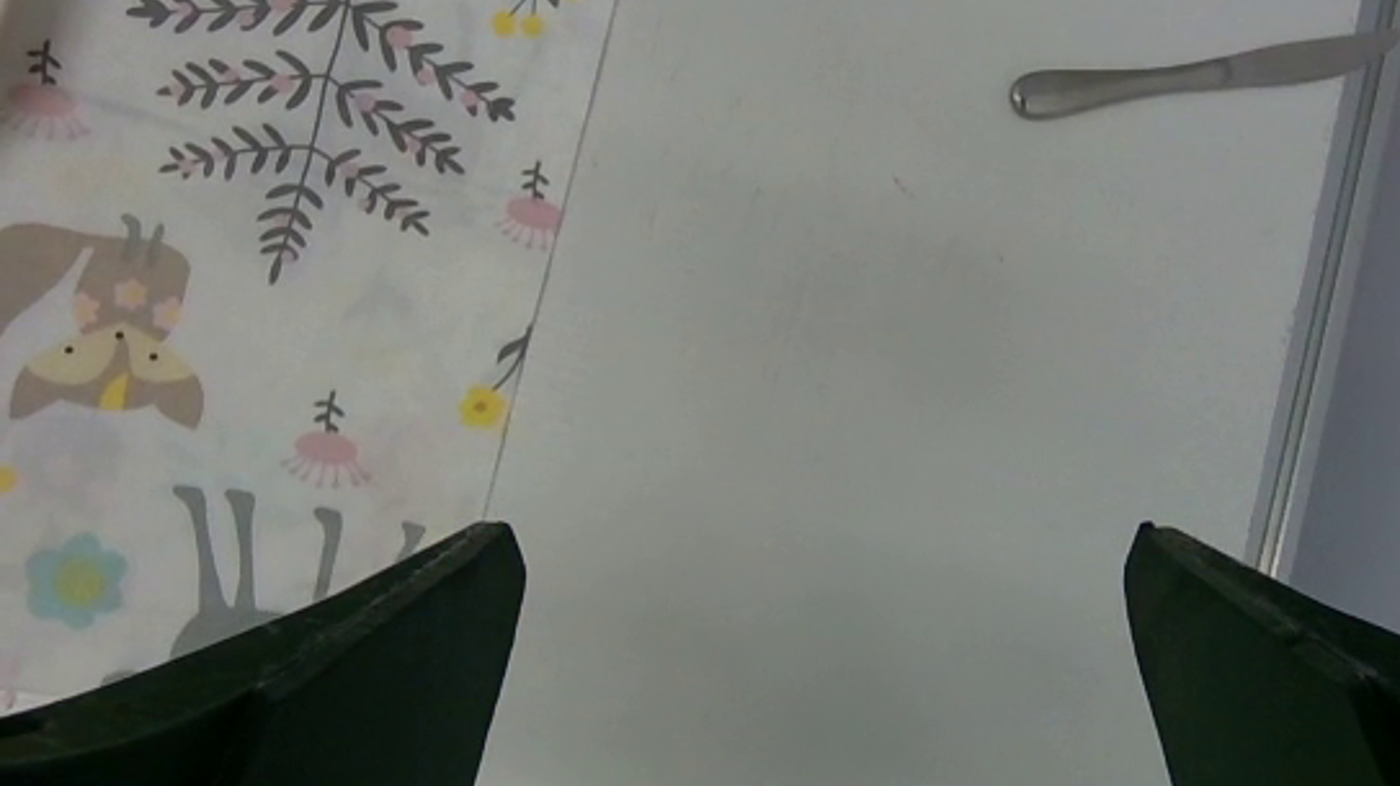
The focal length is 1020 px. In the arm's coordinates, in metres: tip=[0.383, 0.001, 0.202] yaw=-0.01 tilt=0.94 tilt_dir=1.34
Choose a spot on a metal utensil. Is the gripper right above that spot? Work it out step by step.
Metal utensil: pixel (1200, 70)
Where the gripper would land: (649, 498)
Offset right in the image ~ 0.217 m
Offset up in the image ~ 0.168 m
Image right, in the arm's axes = (cos(yaw), sin(yaw)) = (cos(-0.01), sin(-0.01)) = (1.000, -0.010)
Image up, in the arm's axes = (-sin(yaw), cos(yaw)) = (0.010, 1.000)
Move = offset right * image right + offset up * image up = 0.217 * (1.000, -0.010) + 0.168 * (0.010, 1.000) = (0.219, 0.166) m
Target = tip + move = (0.383, 0.001) + (0.219, 0.166) = (0.602, 0.167) m
Length of the move = sqrt(0.219**2 + 0.166**2) = 0.275 m
Lined up (within 0.02 m)? 0.275 >= 0.02, so no
